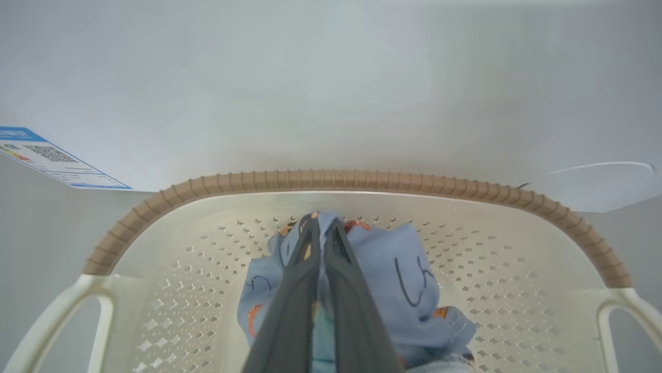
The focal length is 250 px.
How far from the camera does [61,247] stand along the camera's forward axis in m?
0.246

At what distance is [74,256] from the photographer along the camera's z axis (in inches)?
9.56
